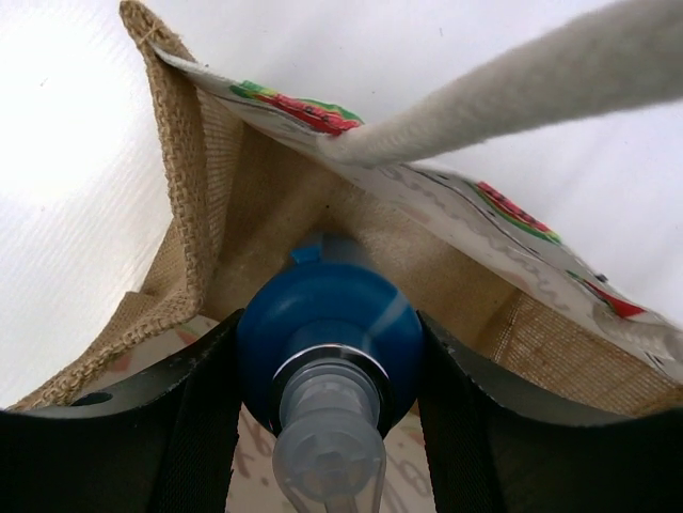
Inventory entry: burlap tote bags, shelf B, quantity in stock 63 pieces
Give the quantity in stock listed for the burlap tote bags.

63 pieces

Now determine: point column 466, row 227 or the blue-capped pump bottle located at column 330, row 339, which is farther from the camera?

point column 466, row 227

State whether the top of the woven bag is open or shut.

Open

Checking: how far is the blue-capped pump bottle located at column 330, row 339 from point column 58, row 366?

It comes to 227 millimeters.

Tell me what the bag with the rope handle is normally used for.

It is normally used for carrying things such as shopping or personal items.

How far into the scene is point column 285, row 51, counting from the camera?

Roughly 231 millimeters from the viewpoint.

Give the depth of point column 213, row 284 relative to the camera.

Close to 249 millimeters.

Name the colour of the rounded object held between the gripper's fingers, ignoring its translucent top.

The rounded object held by the gripper is blue.

